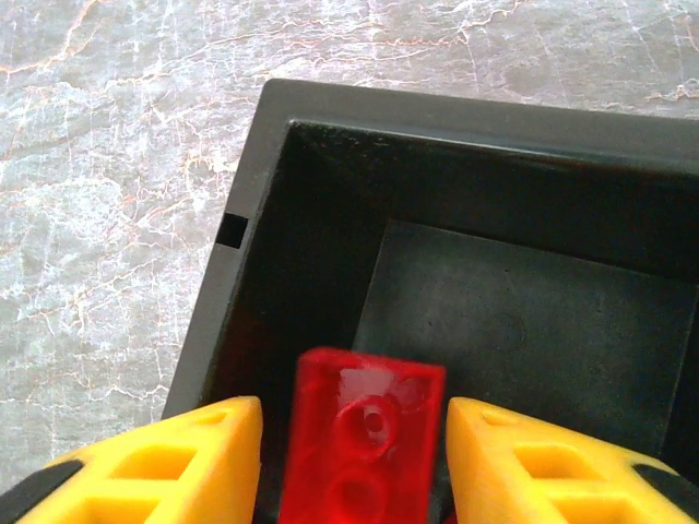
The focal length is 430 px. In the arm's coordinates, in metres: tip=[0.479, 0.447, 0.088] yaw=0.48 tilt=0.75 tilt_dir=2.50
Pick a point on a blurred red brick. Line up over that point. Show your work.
Blurred red brick: pixel (366, 438)
Going straight down, the gripper lands at: (367, 414)
Error right in the image ≈ -0.002 m
Error up in the image ≈ -0.006 m
Image right, in the arm's axes = (cos(yaw), sin(yaw)) = (cos(0.48), sin(0.48)) = (0.887, 0.462)
Image up, in the arm's axes = (-sin(yaw), cos(yaw)) = (-0.462, 0.887)
Move = error right · image right + error up · image up = -0.002 · (0.887, 0.462) + (-0.006) · (-0.462, 0.887) = (0.001, -0.006) m
Target = tip + move = (0.479, 0.447) + (0.001, -0.006) = (0.480, 0.441) m
Length of the move = √(0.001² + (-0.006)²) = 0.006 m
Lined up before the move (within 0.02 m)? 0.006 < 0.02, so yes
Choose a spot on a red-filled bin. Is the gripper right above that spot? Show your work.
Red-filled bin: pixel (329, 164)
Going straight down, the gripper lands at: (367, 414)
Error right in the image ≈ -0.008 m
Error up in the image ≈ 0.061 m
Image right, in the arm's axes = (cos(yaw), sin(yaw)) = (cos(0.48), sin(0.48)) = (0.887, 0.462)
Image up, in the arm's axes = (-sin(yaw), cos(yaw)) = (-0.462, 0.887)
Move = error right · image right + error up · image up = -0.008 · (0.887, 0.462) + 0.061 · (-0.462, 0.887) = (-0.035, 0.050) m
Target = tip + move = (0.479, 0.447) + (-0.035, 0.050) = (0.444, 0.497) m
Length of the move = √((-0.035)² + 0.050²) = 0.061 m
Lined up (within 0.02 m)? 0.061 ≥ 0.02, so no
